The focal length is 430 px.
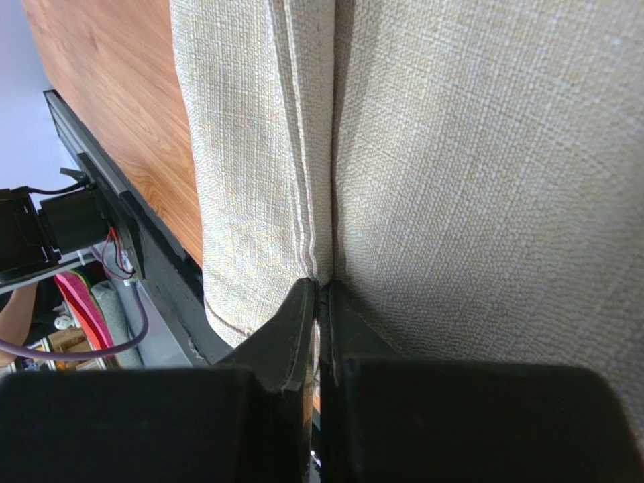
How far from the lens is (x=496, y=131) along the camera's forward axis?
82 mm

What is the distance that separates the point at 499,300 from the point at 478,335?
0.01m

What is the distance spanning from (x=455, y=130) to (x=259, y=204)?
0.08 metres

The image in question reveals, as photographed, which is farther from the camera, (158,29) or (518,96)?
(158,29)

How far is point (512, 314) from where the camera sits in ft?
0.31

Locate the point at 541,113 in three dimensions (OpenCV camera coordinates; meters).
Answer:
(0.038, -0.022, 0.075)

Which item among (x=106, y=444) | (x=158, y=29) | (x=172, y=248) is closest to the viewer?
(x=106, y=444)

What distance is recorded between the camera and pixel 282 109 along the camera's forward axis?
12.3 cm

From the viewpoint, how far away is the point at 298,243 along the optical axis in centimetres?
14.1

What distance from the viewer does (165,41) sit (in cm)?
20.2

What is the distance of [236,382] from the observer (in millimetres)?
35

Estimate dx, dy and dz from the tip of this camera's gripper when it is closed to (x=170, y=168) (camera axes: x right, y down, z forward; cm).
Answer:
(-9.2, -6.2, 11.8)

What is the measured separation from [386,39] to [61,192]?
468mm

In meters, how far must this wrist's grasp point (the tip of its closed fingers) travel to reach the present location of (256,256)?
0.03

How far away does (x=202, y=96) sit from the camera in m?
0.15

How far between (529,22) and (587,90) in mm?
15

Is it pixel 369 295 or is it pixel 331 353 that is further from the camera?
pixel 369 295

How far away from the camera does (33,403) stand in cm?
3.3

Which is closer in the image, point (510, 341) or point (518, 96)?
point (518, 96)

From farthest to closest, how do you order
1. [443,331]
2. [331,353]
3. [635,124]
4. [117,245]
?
[117,245], [443,331], [331,353], [635,124]

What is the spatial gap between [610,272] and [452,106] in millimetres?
42

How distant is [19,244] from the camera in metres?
0.42

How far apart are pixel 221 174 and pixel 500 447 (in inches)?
5.70

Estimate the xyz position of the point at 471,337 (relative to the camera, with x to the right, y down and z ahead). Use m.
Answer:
(0.037, 0.024, 0.107)

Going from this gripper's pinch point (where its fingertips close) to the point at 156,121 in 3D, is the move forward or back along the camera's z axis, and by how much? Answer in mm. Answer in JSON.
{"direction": "forward", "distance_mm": 108}

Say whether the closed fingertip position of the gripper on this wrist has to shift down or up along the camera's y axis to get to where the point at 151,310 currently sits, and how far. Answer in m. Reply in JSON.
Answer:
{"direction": "down", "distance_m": 0.063}

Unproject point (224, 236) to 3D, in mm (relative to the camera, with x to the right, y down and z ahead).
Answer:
(-39, -2, 174)
